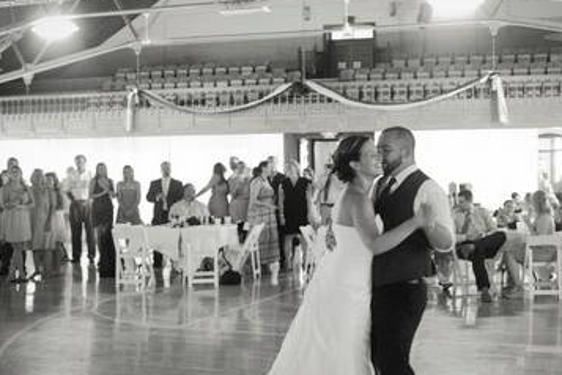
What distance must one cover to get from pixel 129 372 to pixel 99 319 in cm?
255

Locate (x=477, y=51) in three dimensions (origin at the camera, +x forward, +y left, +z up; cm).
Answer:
(1869, -428, 296)

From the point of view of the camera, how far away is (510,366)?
18.8 ft

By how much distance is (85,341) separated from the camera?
22.8 ft

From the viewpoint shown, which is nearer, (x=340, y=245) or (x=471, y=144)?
(x=340, y=245)

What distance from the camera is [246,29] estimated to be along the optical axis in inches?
792

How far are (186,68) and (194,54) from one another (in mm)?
644

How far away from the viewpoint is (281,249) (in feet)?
41.3

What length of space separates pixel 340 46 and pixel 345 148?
15.9 m

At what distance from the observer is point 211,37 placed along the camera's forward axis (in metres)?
20.1

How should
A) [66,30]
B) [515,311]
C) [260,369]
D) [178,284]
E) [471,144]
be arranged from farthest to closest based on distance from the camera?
[471,144]
[66,30]
[178,284]
[515,311]
[260,369]

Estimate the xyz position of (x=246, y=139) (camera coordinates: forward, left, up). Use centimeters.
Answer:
(1955, 77, 107)

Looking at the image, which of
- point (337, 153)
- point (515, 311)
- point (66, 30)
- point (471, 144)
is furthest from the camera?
point (471, 144)

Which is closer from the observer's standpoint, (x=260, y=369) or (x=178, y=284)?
(x=260, y=369)

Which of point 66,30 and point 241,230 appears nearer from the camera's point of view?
point 241,230

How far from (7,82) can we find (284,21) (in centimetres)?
718

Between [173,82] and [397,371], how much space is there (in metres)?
16.9

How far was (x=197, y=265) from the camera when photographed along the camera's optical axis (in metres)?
10.9

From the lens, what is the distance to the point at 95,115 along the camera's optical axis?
20.5 m

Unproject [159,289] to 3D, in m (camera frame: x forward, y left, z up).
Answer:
(10.71, 1.50, -1.26)

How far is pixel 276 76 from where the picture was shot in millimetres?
19359

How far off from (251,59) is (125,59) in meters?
3.25

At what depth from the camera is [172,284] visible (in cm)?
1123
